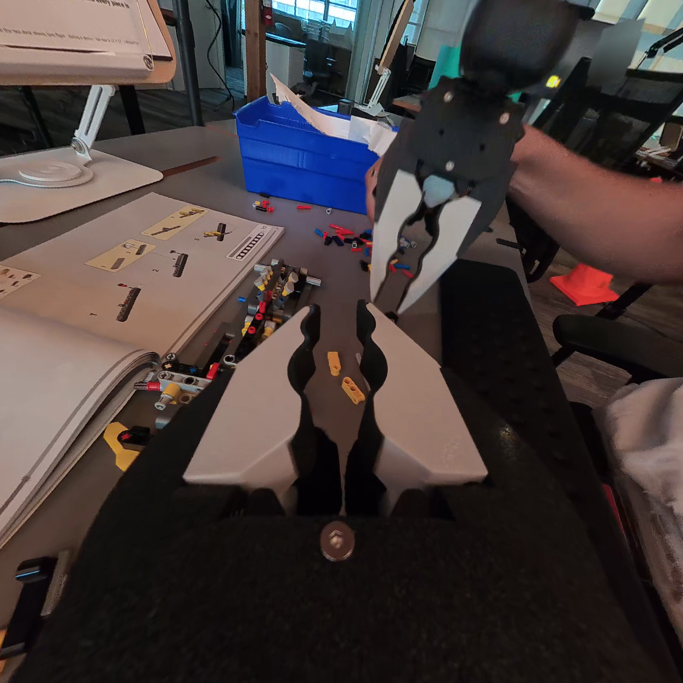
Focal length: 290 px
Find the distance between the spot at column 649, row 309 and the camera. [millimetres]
2046 mm
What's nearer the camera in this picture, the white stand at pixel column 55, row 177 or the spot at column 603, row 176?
the spot at column 603, row 176
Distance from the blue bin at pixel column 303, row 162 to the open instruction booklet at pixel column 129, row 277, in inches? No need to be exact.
12 in
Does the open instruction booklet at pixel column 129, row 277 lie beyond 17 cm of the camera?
yes
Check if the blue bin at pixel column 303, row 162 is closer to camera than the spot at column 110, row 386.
no
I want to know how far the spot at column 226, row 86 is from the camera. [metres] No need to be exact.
4.42 m
